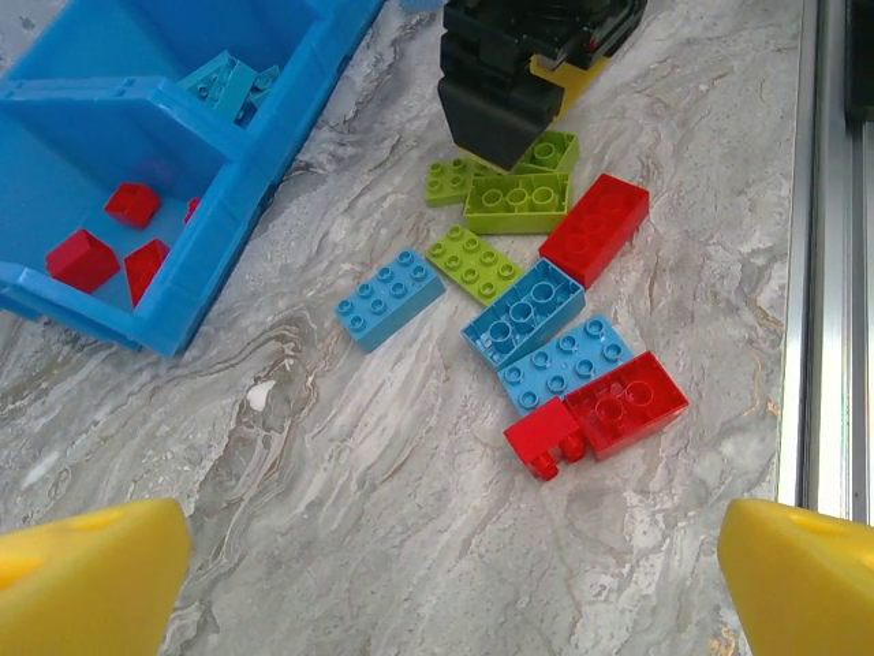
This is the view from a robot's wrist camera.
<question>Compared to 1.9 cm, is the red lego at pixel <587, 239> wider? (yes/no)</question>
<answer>yes</answer>
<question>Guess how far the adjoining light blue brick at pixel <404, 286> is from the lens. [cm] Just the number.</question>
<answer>32.6</answer>
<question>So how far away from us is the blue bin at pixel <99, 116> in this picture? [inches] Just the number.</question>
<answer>15.3</answer>
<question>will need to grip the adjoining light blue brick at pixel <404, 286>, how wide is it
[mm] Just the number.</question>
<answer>37</answer>
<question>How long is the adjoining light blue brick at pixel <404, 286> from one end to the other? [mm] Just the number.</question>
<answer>63</answer>
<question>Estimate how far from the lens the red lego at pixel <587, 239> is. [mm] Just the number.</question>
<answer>300</answer>
